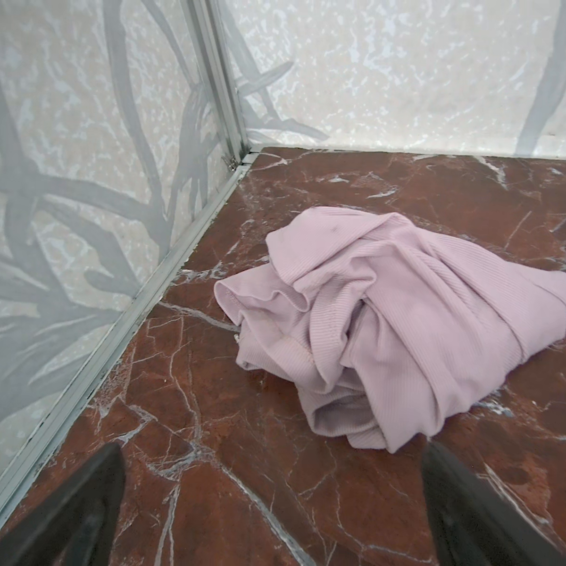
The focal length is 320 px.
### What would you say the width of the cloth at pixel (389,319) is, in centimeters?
About 13.5 cm, judging by the image.

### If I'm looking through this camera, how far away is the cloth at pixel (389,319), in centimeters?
19.8 cm.

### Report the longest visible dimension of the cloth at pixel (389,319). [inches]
That's around 8.6 in.

